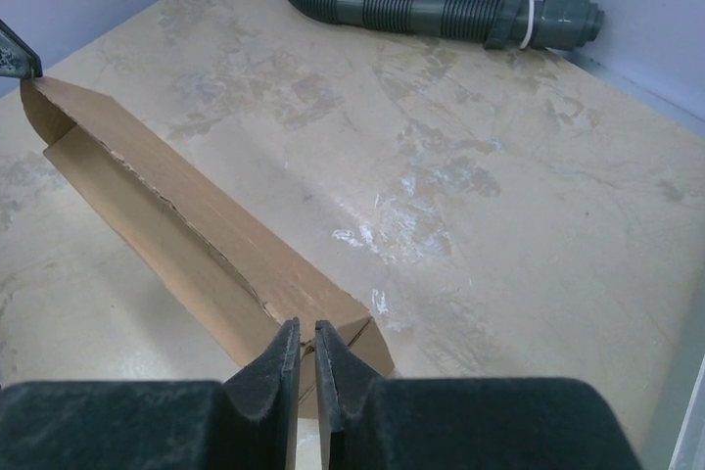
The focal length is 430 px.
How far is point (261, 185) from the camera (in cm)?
47.8
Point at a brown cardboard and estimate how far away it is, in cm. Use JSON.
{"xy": [231, 245], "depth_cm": 19.8}
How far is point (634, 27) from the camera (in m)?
0.431
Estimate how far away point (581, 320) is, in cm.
35.5
